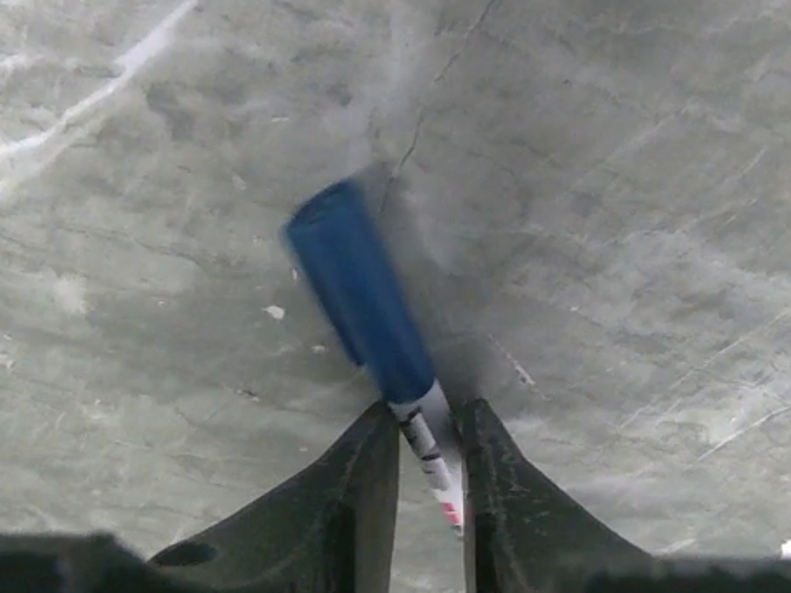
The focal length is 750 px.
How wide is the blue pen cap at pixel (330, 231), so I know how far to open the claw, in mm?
13
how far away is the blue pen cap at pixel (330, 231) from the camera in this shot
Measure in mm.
114
